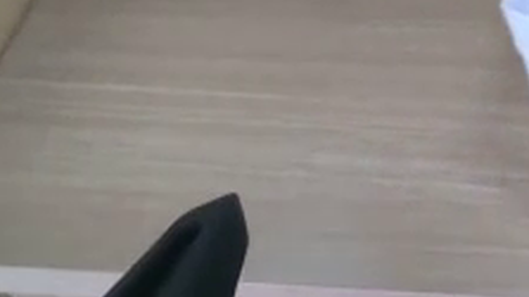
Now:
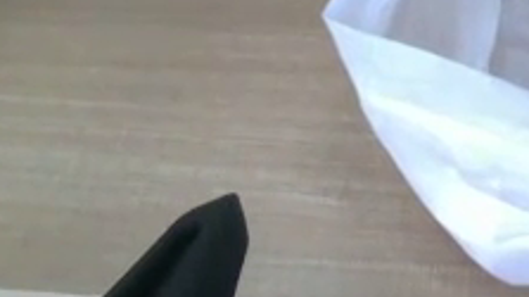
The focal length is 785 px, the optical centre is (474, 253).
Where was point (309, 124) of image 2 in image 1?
[456, 115]
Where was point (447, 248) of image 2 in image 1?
out of view
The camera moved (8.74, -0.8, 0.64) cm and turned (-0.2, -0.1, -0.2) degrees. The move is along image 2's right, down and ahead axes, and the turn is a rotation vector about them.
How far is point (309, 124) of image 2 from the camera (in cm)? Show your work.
Match in image 1: (456, 115)
Lens distortion: small
With the camera's turn undone = (456, 115) rotated by (0.2, 0.1, 0.2) degrees = (458, 112)
Parallax in x = 458 - 309 = 149 px
Pixels from centre = 458 - 474 = -16 px
Depth = (focal length * move right - pixels from centre * move ahead) / parallax = (785 * 8.74 - (-16) * 0.64) / 149 = (6860.9 - (-10.24)) / 149 = 6871.14 / 149 = 46.1 cm
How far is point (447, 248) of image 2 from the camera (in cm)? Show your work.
Match in image 1: out of view, so can't triangulate
Estimated depth ≈ 41.6 cm
